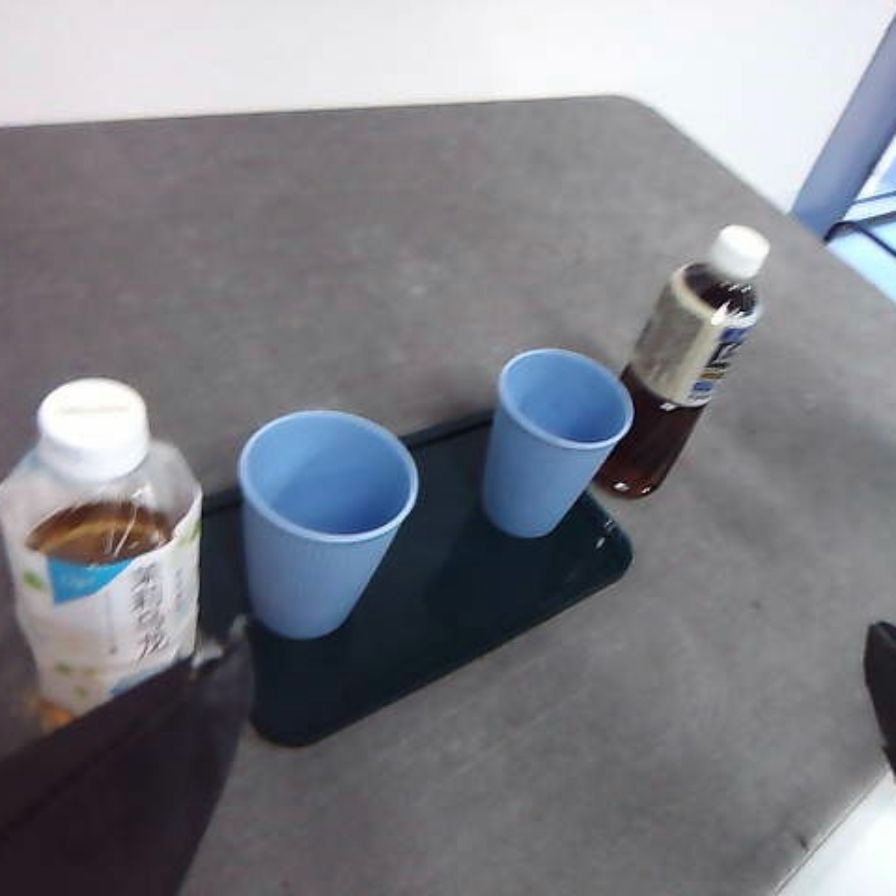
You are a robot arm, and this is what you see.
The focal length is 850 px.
[request] How far is the tray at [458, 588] beyond where the jaws currently end, along the gripper axis? Round it.
[reply] ~37 cm
[request] If we only count the gripper's forward direction, how far is the bottle at [706, 308] from the fingertips? Round it.
[reply] ~41 cm
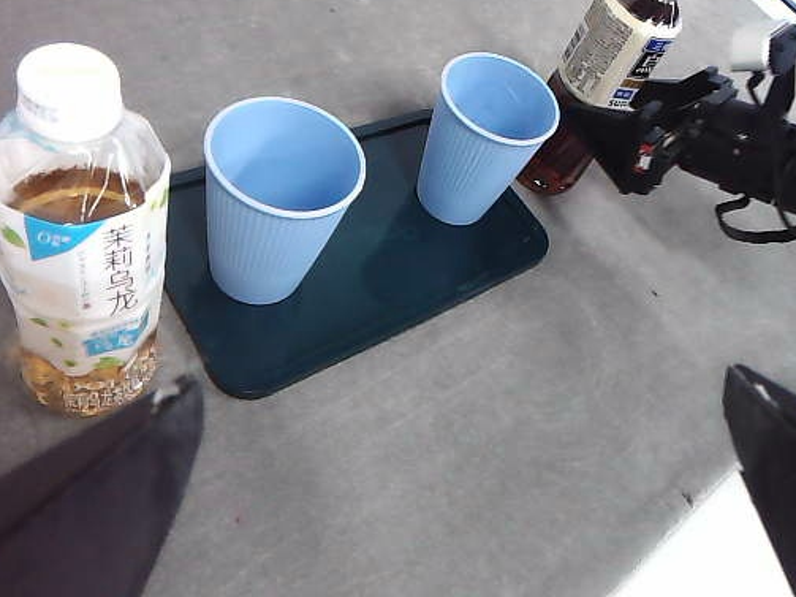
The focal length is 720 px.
[request] How far is the white cap at [68, 83] beyond where the jaws currently end, along the gripper axis? Round it.
[reply] ~14 cm
[request] If we only count the gripper's forward direction, how far is the bottle at [72, 168] from the fingertips? Round it.
[reply] ~14 cm
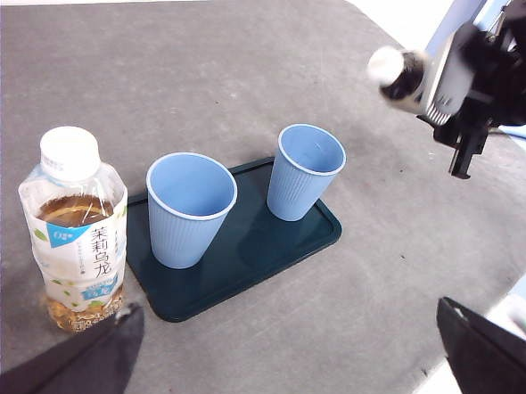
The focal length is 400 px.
[request] How far is the tray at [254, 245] beyond where the jaws currently end, along the gripper axis? Round it.
[reply] ~36 cm
[request] If we only count the gripper's forward direction, how far is the white cap at [69, 151] from the fingertips? Round it.
[reply] ~13 cm
